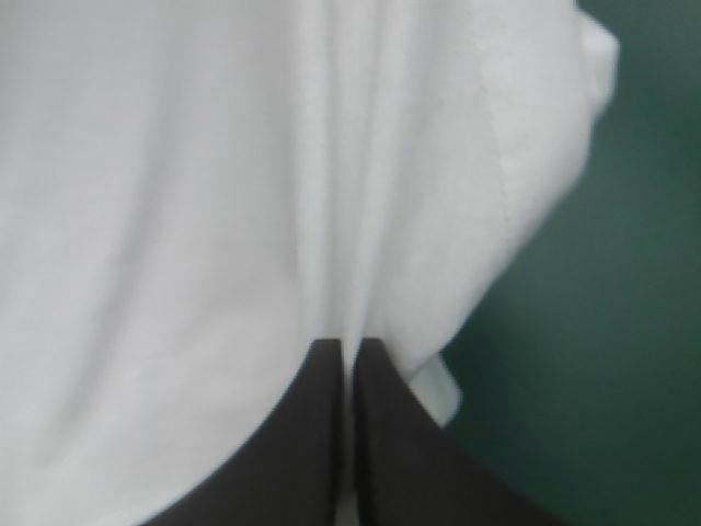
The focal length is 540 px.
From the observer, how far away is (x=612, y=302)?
22.4 cm

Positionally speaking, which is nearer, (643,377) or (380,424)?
(380,424)

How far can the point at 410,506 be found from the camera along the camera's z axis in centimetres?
6.1

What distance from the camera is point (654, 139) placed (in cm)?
22.4

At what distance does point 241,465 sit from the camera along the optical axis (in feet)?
0.234

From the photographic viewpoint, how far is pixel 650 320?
0.729ft

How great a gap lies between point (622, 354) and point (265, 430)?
19.0 cm

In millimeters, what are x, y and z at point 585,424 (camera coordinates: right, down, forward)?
(98, 77, 224)

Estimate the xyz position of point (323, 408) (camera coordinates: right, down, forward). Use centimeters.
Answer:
(-0.4, 2.8, 8.7)

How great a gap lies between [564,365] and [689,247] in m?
0.069

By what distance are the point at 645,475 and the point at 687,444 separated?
0.067 ft

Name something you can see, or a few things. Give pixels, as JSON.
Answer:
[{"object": "T-shirt", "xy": [220, 186]}]

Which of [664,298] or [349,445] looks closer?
[349,445]

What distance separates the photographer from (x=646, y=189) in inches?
8.81

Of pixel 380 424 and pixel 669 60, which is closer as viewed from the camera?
pixel 380 424

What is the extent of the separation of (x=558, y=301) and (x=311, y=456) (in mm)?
179

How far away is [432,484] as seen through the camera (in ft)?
0.218

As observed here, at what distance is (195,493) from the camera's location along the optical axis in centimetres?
6.5
